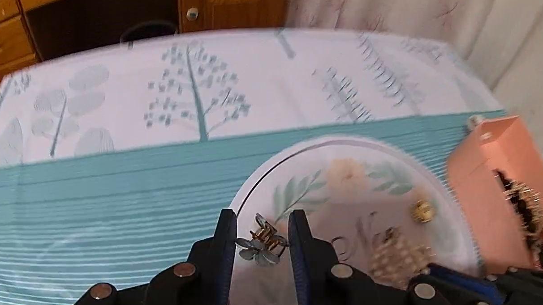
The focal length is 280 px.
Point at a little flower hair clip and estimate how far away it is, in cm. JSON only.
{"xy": [264, 242], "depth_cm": 15.9}
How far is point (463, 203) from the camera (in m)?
0.185
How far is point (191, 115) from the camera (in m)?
0.209
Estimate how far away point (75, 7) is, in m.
0.591
